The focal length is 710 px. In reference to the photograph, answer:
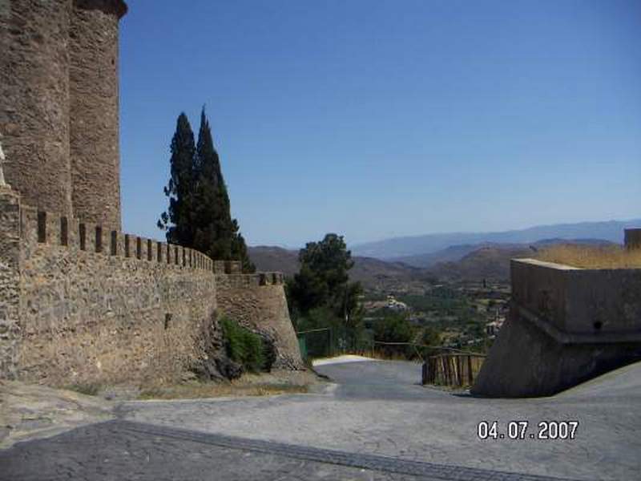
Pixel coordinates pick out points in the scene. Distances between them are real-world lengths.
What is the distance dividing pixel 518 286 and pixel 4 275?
34.6 feet

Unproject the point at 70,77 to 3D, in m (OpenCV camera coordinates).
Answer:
(-5.85, -3.81, 16.50)

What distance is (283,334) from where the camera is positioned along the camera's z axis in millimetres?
23938

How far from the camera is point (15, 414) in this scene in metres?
6.23

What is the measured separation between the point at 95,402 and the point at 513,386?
732cm

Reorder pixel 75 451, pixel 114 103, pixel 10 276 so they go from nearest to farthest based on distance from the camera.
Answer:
pixel 75 451
pixel 10 276
pixel 114 103

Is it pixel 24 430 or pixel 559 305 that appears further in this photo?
pixel 559 305

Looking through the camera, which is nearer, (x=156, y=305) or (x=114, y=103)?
(x=156, y=305)

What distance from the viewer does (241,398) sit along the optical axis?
845 cm

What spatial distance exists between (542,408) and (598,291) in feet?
11.5

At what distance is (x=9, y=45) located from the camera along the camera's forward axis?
13891 millimetres

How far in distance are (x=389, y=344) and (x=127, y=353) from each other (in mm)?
27566

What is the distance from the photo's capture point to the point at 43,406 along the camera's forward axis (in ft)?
21.7

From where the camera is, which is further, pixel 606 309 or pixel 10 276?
pixel 606 309

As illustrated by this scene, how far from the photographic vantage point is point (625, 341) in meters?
9.92

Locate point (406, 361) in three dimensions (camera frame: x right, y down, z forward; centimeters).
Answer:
(441, 617, 3612)

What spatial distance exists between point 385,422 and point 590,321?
4698 millimetres

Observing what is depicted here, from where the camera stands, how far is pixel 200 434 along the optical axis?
234 inches

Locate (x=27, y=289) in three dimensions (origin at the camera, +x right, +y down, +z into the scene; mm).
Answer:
(-3522, 593, 8492)

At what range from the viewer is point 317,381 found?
21969 mm

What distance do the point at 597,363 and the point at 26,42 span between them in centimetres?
1203

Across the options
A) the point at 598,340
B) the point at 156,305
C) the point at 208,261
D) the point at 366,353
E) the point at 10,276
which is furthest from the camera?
the point at 366,353

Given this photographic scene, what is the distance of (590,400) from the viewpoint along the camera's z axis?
297 inches
